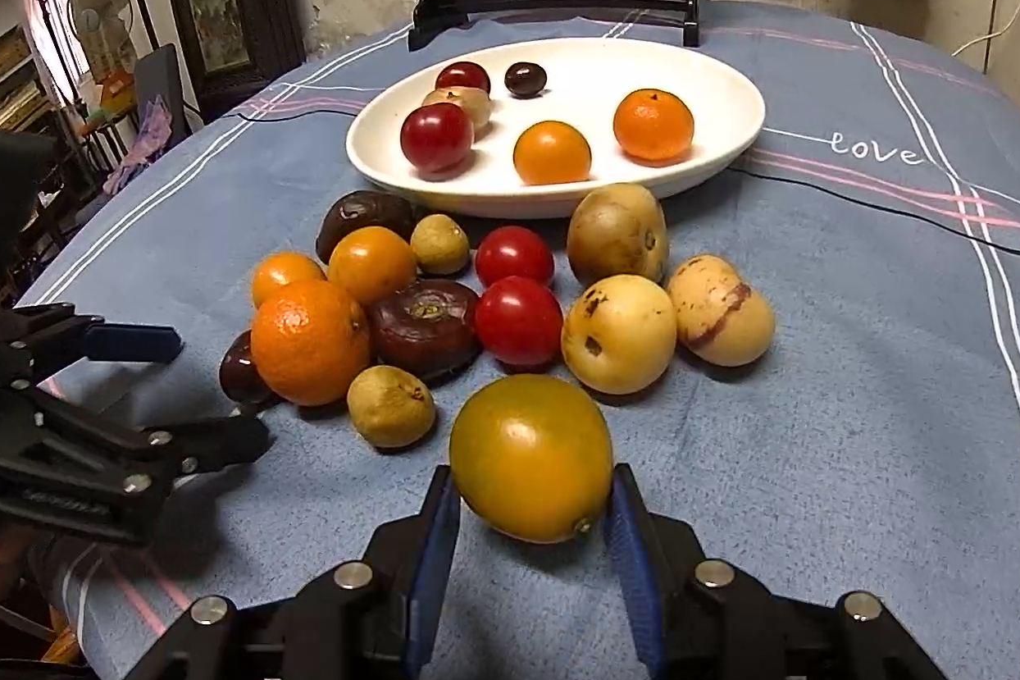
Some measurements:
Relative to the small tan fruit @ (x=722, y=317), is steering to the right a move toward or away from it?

toward

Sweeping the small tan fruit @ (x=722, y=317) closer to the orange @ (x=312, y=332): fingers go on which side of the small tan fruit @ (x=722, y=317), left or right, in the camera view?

right

